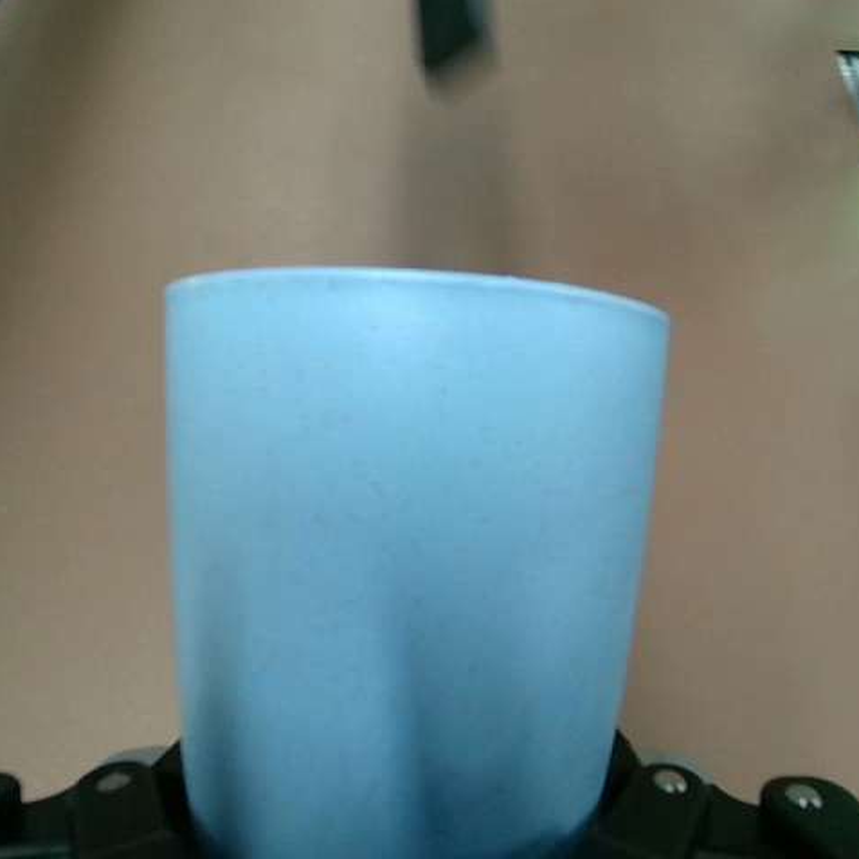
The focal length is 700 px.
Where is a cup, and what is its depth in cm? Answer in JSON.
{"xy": [411, 452], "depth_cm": 7.9}
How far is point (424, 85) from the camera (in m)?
0.700
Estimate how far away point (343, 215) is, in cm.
61.3
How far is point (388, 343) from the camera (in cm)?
7.6
